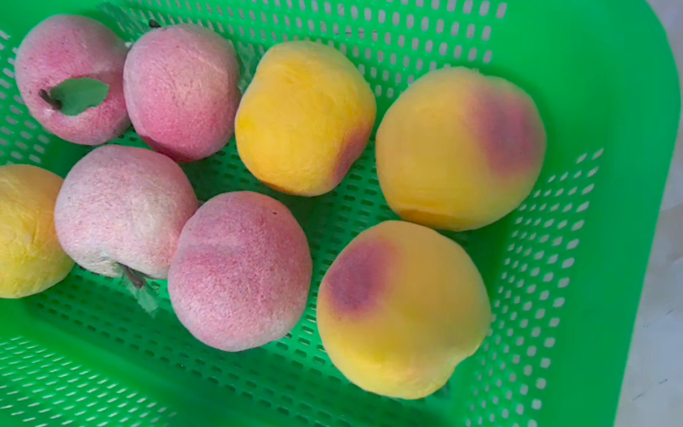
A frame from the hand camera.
Point column 62, row 283 and point column 211, row 246: which is further from the camera?
point column 62, row 283
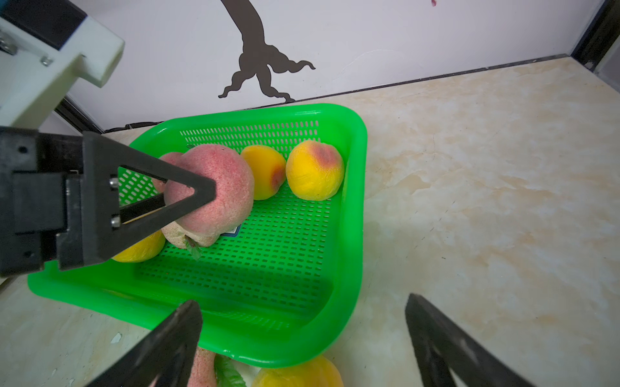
Point column 211, row 295 and point column 161, row 356: which is further from the camera?
point column 211, row 295
